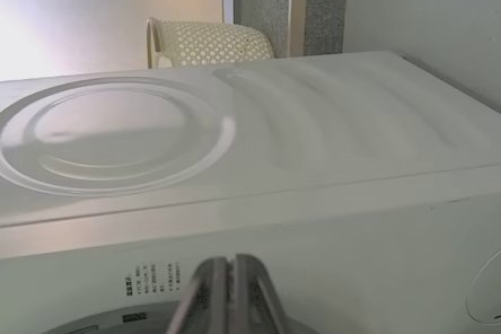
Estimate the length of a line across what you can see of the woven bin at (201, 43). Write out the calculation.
Actual size ≈ 26.7 cm
Edges: (147, 43), (271, 43)
Apparent size = 271 - 147 = 124 px
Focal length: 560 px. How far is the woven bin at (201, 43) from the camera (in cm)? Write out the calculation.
Distance from the camera = focal length × actual size / apparent size = 560 × 26.7 / 124 = 120.6 cm
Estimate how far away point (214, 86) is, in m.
0.742
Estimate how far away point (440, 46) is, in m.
0.829
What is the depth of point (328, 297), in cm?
53.4
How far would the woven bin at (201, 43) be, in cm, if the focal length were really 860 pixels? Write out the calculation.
Distance from the camera = focal length × actual size / apparent size = 860 × 26.7 / 124 = 185.2 cm
